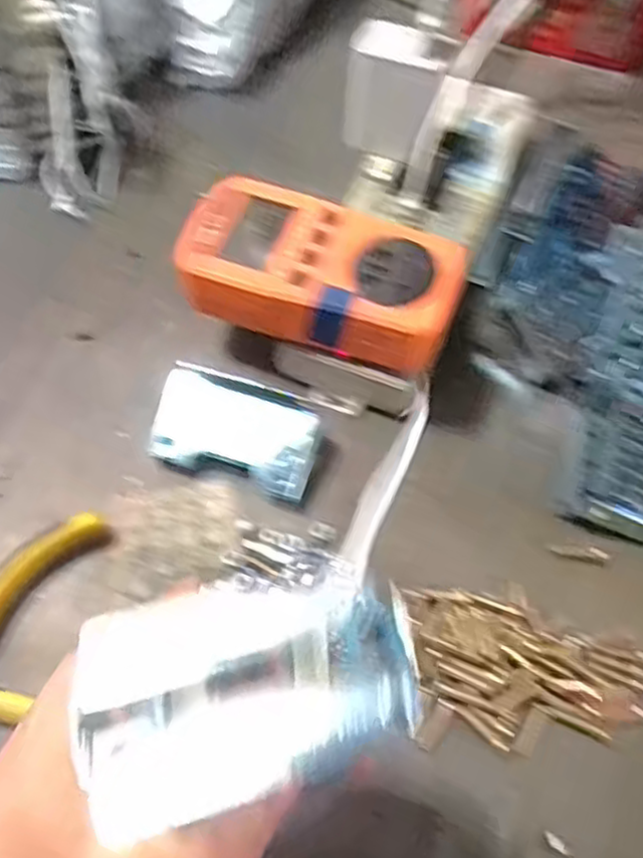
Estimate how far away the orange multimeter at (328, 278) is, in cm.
34.1
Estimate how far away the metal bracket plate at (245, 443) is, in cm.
36.3
